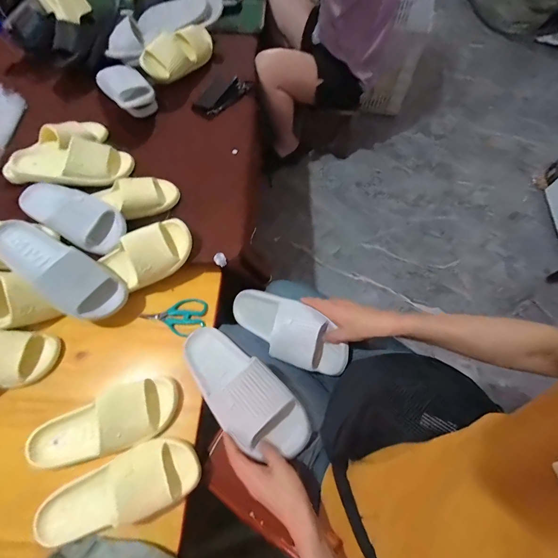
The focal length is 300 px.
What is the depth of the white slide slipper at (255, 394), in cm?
53.2
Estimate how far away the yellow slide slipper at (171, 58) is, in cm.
95.5
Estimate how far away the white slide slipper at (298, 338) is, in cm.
59.2
